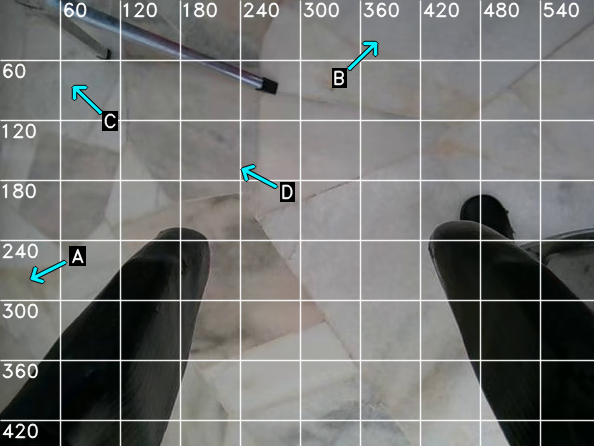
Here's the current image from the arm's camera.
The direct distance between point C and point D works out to 46.6 centimeters.
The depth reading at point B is 62.3 centimeters.
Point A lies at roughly 93.2 centimeters from the camera.
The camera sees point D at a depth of 70.8 centimeters.
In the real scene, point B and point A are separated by 95.0 centimeters, point to point.
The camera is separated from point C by 83.9 centimeters.
